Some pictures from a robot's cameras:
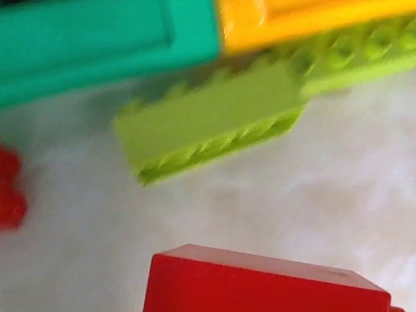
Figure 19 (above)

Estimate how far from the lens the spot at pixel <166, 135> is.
~5.9 in.

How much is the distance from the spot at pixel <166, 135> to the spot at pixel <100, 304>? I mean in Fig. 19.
~2.7 in.

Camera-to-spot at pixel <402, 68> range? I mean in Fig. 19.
~7.3 in.

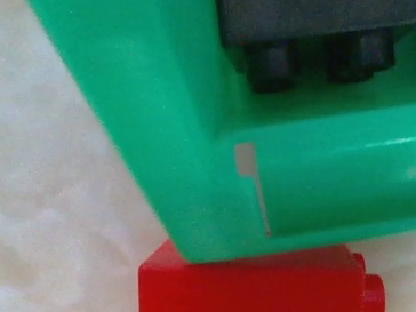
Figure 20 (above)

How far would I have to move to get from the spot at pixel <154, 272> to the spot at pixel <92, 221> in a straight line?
~1.4 in.

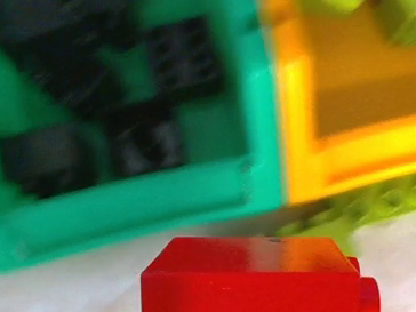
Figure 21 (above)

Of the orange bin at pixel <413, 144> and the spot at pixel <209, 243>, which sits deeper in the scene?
The orange bin at pixel <413, 144>.

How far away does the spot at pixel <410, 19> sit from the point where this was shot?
~7.7 in.

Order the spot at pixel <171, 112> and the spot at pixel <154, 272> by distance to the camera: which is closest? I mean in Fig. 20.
The spot at pixel <171, 112>.

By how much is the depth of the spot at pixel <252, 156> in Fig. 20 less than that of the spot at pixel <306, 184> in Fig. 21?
4.3 in.

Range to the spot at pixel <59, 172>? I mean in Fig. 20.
~4.4 in.

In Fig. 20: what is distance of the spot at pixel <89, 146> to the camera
~4.3 in.

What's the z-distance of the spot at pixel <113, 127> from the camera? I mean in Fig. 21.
~7.8 in.

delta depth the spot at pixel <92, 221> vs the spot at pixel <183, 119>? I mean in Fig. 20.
~2.3 in.

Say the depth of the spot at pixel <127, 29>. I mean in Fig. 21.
~8.2 in.

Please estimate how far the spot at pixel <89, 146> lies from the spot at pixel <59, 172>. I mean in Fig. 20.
~0.4 in.

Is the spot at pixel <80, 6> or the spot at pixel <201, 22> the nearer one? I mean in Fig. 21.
The spot at pixel <80, 6>.

